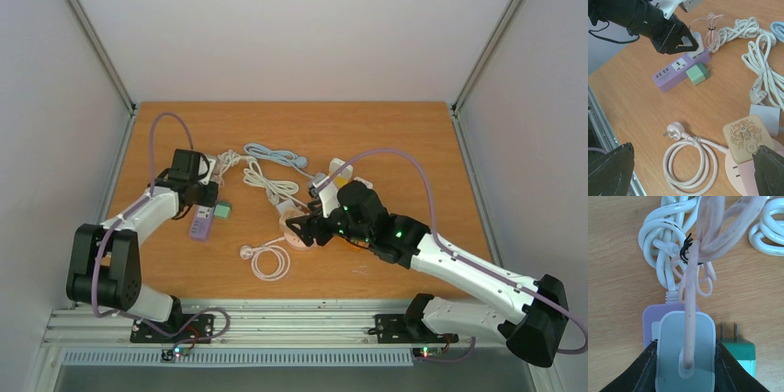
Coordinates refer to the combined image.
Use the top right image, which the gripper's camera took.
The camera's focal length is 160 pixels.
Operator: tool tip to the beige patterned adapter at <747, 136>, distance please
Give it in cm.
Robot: 14.3 cm
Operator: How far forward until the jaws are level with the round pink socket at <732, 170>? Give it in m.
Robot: 0.107 m
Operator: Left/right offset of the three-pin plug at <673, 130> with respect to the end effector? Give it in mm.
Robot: 43 mm left
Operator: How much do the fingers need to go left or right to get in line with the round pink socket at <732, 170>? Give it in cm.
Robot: 6.2 cm right
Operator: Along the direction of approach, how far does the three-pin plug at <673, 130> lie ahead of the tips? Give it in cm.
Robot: 19.1 cm
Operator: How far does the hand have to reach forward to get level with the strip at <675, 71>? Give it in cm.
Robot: 31.8 cm
